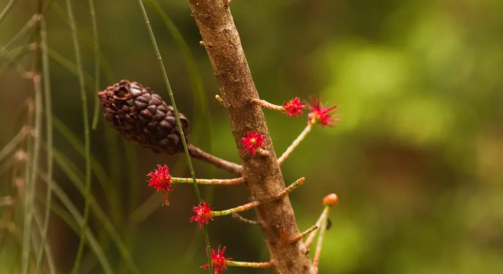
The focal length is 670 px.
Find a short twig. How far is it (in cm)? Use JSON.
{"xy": [215, 160], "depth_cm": 16.4}
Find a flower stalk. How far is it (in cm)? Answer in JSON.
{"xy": [208, 181], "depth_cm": 14.9}
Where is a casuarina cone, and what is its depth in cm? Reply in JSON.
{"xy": [143, 116], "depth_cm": 16.1}
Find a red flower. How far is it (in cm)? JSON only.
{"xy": [161, 182], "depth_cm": 14.7}
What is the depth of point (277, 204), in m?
0.161
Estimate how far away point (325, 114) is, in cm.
16.6
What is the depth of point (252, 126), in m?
0.153
